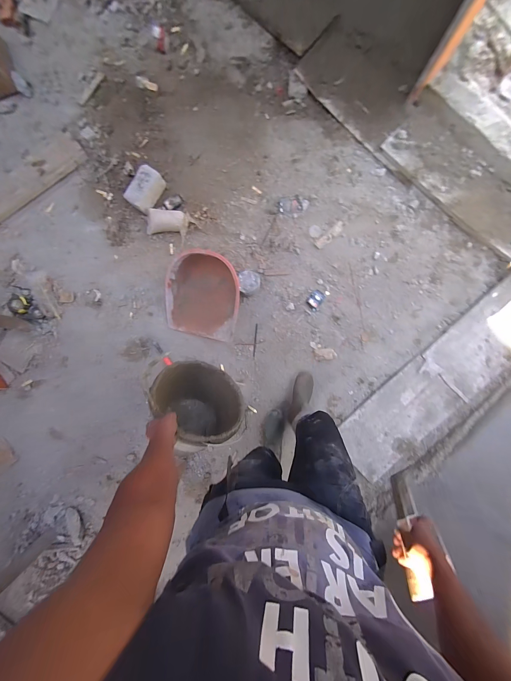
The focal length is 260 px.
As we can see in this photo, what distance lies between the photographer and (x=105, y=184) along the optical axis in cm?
144.4

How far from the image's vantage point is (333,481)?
59.9 cm

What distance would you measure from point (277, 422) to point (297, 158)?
1.396 metres

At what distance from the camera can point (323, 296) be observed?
137.8cm

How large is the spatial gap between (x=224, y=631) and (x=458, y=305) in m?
1.581

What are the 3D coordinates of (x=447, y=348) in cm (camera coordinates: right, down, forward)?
(94.7, 4.2, 129.1)

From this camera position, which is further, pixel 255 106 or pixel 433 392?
pixel 255 106

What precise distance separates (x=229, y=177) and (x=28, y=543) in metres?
2.149

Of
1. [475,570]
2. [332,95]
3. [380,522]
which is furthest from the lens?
[332,95]

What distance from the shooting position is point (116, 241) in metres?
1.436

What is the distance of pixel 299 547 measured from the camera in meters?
0.334

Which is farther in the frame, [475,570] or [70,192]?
[70,192]

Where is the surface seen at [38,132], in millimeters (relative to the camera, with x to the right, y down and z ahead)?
(-1259, -1206, 1520)

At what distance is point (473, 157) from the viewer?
1.336 meters

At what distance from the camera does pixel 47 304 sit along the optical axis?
4.556 ft

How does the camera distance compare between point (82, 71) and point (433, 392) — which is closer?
point (433, 392)

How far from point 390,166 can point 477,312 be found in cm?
87.1

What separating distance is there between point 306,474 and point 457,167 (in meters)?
1.660

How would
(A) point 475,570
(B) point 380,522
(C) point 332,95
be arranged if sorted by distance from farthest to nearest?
(C) point 332,95, (B) point 380,522, (A) point 475,570

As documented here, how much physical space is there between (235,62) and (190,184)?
70.2 centimetres

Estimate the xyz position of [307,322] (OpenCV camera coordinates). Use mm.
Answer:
(273, -94, 1367)

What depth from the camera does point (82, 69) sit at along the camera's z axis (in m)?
1.488

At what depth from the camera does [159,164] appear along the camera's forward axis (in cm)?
144.0
